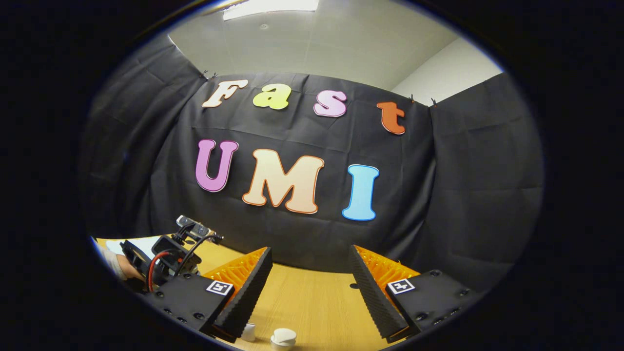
The nearer to the camera, of pixel column 337, row 73 and pixel column 319, row 116, is pixel column 319, row 116.
From the viewpoint of this photo, pixel column 322, row 184 is 77.3 cm away.
Straight-line distance, pixel column 397, row 158 to pixel column 322, row 184: 47.6 cm.
Pixel column 302, row 271 sits 67.2 cm from the camera.
